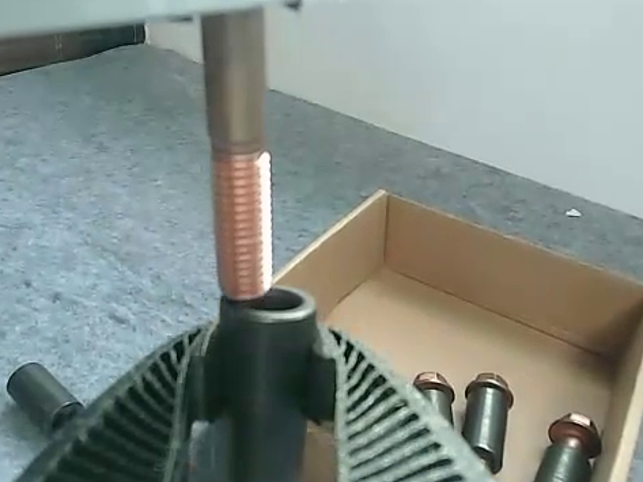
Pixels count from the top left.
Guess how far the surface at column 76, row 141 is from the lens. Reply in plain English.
The z-distance from the camera to the surface at column 76, row 141 is 501 mm.
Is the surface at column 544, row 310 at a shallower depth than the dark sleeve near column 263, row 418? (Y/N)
N
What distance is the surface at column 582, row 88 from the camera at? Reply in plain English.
Measured from the camera, the surface at column 582, row 88 is 440 mm away.
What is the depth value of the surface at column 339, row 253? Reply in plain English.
The surface at column 339, row 253 sits 320 mm from the camera.
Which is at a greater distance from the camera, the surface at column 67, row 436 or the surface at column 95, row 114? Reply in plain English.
Of the surface at column 67, row 436 and the surface at column 95, row 114, the one sitting further away is the surface at column 95, row 114.
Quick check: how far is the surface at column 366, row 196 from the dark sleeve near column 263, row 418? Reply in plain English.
As the crow flies, the surface at column 366, row 196 to the dark sleeve near column 263, row 418 is 348 mm.
